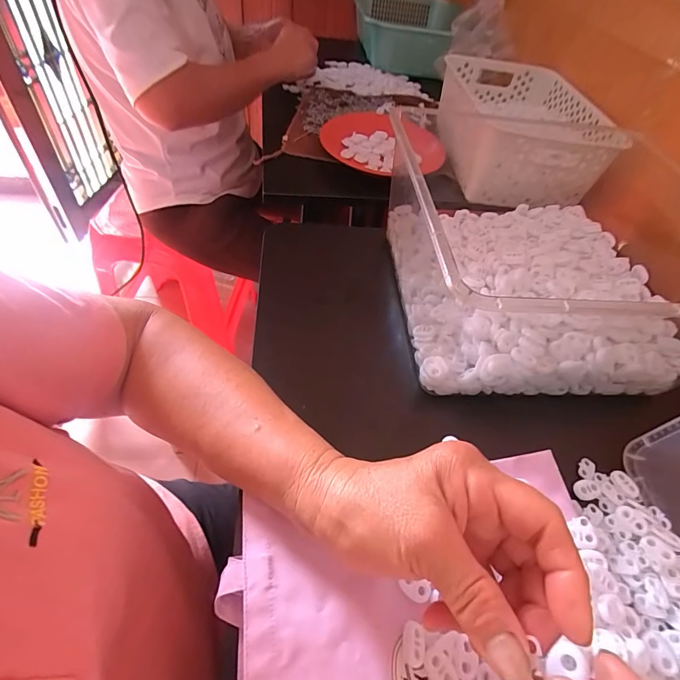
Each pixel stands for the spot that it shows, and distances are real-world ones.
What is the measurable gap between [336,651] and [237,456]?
0.398ft

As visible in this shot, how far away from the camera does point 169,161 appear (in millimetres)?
719

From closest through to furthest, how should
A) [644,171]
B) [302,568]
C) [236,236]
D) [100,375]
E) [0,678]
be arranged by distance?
[0,678] < [302,568] < [100,375] < [644,171] < [236,236]

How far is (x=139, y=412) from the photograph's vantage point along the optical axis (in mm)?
311

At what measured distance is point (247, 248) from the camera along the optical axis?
81.3 cm

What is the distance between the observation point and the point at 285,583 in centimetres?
23.5

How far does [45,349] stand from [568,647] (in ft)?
1.014

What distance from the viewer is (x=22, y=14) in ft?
3.193

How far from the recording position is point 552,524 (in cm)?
17.7

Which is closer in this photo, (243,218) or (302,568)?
(302,568)

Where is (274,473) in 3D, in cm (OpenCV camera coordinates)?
(-3.9, 7.9, 22.9)

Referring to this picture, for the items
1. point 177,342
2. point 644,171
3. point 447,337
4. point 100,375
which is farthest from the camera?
point 644,171

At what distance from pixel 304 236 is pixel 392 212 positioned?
115 millimetres

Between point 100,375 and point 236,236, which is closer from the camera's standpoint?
point 100,375

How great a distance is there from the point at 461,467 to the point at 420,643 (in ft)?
0.417

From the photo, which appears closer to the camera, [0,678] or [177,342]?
[0,678]

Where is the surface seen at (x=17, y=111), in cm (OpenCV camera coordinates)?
(-85.4, -60.5, 103.2)

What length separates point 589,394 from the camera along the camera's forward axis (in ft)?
1.223

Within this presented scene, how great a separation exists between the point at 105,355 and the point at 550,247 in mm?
445

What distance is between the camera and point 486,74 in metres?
0.728

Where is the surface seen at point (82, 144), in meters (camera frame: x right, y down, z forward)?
(-0.844, -0.643, 1.277)

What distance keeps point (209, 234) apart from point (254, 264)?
11.0 centimetres

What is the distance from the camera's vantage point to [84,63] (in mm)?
612
